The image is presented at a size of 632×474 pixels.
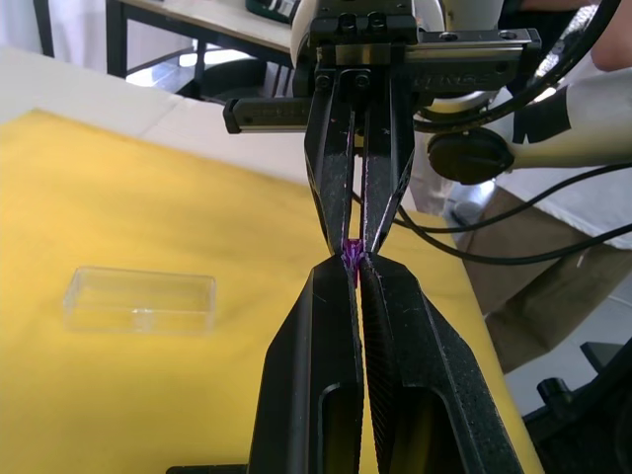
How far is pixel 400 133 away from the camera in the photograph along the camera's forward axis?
123 mm

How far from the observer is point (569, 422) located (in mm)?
424

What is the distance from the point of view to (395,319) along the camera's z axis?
0.068 meters

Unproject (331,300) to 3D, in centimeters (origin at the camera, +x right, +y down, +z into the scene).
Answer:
(0.3, 1.2, 7.2)

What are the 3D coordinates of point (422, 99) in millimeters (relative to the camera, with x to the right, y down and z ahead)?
(42, -53, 154)

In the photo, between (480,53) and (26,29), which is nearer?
(480,53)

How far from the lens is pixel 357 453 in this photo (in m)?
0.061

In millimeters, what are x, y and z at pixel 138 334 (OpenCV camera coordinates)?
(-113, 64, 249)

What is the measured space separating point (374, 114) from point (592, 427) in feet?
1.506

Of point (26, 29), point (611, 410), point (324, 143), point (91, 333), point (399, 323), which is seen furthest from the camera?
point (26, 29)

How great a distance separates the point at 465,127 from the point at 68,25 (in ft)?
3.840

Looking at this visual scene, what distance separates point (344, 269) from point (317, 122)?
6.6 cm

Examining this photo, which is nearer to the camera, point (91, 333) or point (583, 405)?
point (91, 333)

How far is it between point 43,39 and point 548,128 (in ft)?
3.669

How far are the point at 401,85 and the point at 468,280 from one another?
0.313m

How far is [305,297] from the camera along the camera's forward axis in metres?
0.076

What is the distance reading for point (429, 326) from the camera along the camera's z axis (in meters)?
0.068

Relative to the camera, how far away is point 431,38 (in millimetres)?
139

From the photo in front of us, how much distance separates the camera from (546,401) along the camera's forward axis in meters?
0.456

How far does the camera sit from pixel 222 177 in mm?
442

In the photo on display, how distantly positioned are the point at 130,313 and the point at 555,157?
12.85 inches

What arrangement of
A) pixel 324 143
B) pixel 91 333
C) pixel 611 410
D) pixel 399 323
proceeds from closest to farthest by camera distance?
pixel 399 323
pixel 324 143
pixel 91 333
pixel 611 410

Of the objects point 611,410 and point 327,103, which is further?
point 611,410
